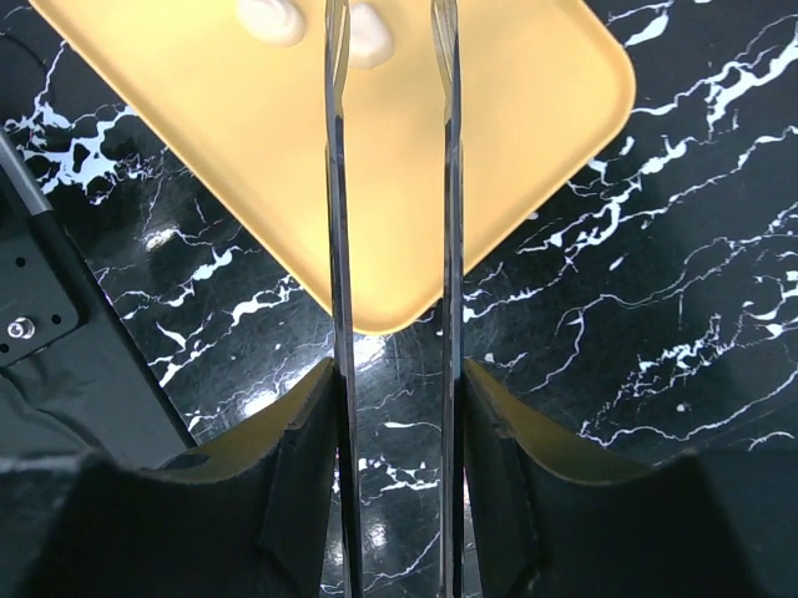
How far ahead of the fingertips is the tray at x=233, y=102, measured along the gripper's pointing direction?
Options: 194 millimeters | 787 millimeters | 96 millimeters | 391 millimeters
194 millimeters
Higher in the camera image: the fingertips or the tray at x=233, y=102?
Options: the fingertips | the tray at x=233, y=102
the tray at x=233, y=102
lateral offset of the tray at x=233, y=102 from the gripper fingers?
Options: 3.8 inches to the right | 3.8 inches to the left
3.8 inches to the left
